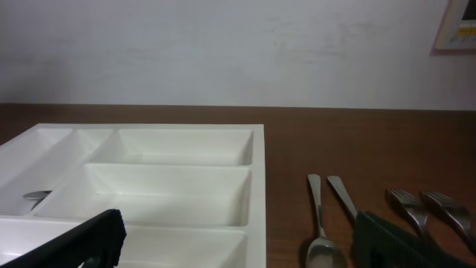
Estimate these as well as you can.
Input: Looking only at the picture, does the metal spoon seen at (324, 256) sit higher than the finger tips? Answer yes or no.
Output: No.
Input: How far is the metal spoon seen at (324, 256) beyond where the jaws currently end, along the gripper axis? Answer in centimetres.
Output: Looks like 10.9 centimetres.
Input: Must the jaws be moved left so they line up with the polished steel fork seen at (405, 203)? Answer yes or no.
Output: No
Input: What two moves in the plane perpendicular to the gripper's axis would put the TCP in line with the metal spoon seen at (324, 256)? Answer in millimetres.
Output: To center the metal spoon seen at (324, 256) on the tool axis, the gripper moves 95 millimetres right and 157 millimetres down.
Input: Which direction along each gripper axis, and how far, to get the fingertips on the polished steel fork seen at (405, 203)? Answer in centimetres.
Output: It's 21.7 centimetres right, 13.9 centimetres down and 17.2 centimetres forward.
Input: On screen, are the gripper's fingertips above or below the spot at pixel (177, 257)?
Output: In the frame, the gripper's fingertips are above the spot at pixel (177, 257).
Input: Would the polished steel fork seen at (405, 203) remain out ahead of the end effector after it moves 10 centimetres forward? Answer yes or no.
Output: Yes
